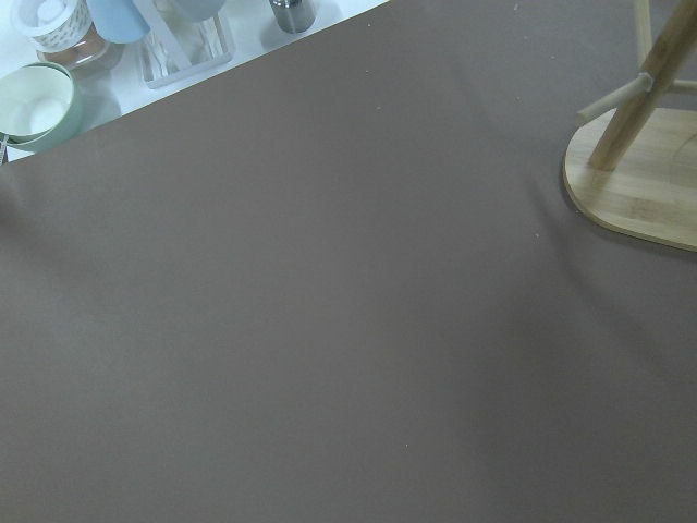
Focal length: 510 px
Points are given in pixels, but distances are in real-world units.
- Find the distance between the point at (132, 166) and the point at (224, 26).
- ~297 mm
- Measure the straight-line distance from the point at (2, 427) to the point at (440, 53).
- ~592 mm
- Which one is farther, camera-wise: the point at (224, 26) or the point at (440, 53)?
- The point at (224, 26)
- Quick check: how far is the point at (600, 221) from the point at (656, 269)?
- ~62 mm
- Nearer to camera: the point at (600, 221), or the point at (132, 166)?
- The point at (600, 221)
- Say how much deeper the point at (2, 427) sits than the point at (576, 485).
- ~95 mm
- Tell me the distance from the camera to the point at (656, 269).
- ~445 mm
